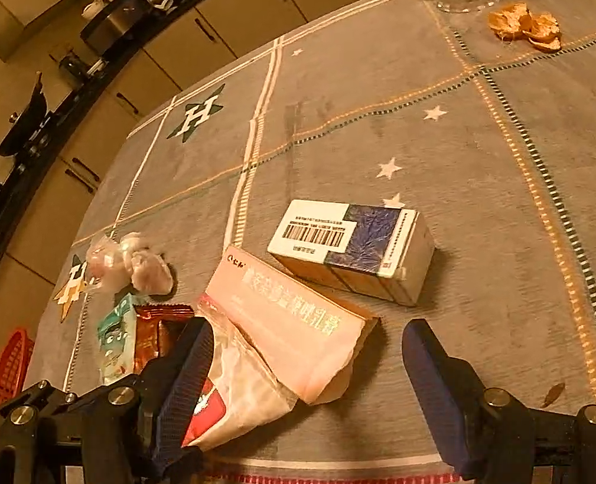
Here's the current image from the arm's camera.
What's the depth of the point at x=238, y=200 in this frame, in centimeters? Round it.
approximately 29 centimeters

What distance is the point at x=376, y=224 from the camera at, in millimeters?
approximately 163 millimeters

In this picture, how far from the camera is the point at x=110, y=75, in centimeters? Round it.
approximately 126 centimeters

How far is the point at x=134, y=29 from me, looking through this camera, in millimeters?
approximately 1373 millimeters

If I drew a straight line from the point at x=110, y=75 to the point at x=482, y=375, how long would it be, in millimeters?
approximately 1611 millimeters

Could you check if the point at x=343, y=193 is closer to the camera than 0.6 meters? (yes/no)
yes

